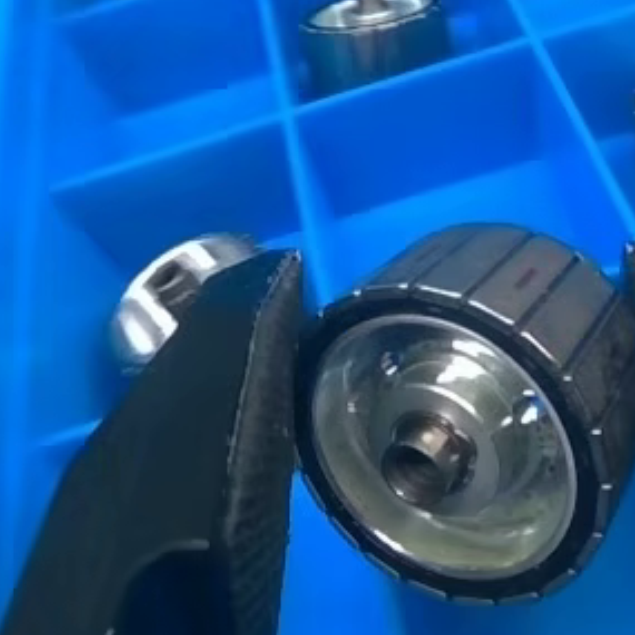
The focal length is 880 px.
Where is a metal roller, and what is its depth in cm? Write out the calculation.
Location: (471, 391)
Edges: (390, 574), (548, 237)
Apparent size = sqrt((548 - 390)^2 + (574 - 237)^2) = 372 px
Actual size: about 4.2 cm
Distance from the camera = focal length * actual size / apparent size = 880 * 4.2 / 372 = 9.9 cm
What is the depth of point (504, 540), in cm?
9.4
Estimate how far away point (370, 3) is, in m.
0.21
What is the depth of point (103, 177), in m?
0.18
